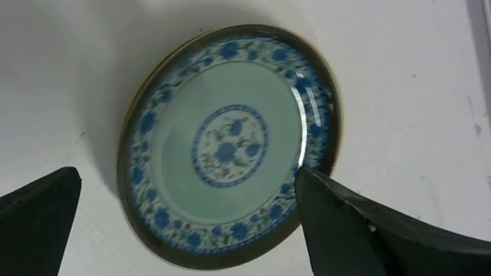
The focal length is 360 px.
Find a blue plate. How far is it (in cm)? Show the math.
Pixel: (224, 125)
Edges: (161, 256), (291, 34)
Span in the image = sqrt((291 - 161)^2 + (256 - 34)^2) = 257 px
Physical span ≈ 14.8 cm
Depth = focal length * physical span / span in the image = 360 * 14.8 / 257 = 20.7 cm
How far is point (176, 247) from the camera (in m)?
0.214
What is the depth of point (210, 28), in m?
0.217
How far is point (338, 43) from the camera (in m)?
0.256
